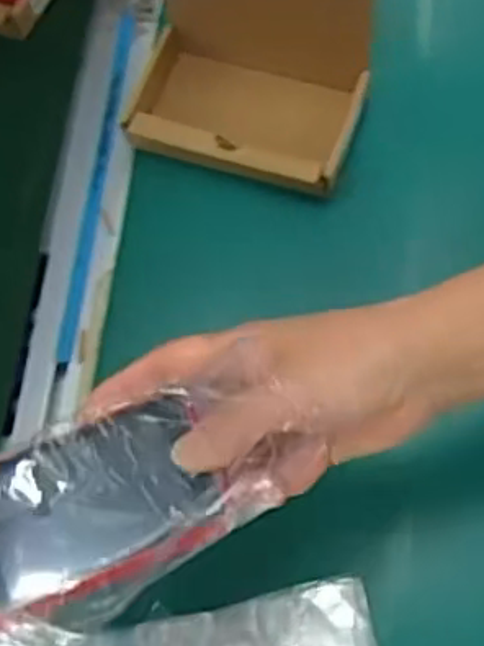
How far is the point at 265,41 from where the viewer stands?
0.57 m

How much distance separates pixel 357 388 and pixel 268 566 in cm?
15.8

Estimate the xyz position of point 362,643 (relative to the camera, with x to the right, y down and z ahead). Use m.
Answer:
(0.059, 0.158, 0.455)

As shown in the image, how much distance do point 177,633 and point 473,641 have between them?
0.14m

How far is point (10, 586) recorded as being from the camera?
350 mm

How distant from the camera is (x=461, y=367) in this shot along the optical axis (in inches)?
13.97

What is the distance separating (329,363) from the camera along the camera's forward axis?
0.35m

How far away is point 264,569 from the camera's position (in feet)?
1.55

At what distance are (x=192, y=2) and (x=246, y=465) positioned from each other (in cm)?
32.3

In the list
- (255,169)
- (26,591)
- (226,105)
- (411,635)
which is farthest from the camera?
(226,105)

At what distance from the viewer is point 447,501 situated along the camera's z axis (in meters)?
0.47

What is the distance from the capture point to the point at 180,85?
0.60 metres

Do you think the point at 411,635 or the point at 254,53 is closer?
the point at 411,635

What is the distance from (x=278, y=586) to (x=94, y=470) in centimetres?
14.6

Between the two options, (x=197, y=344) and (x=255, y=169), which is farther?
(x=255, y=169)

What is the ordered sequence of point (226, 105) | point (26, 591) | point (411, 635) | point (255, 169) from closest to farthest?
point (26, 591), point (411, 635), point (255, 169), point (226, 105)

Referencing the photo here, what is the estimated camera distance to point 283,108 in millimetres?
599

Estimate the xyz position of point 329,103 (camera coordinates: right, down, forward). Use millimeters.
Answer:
(56, -140, 584)

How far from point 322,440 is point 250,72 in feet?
1.03

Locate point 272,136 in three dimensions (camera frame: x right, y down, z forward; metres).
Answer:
(0.020, -0.124, 0.611)

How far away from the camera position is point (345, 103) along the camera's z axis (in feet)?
1.90

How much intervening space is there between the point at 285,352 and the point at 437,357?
5.9 cm

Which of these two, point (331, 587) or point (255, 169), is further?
point (255, 169)
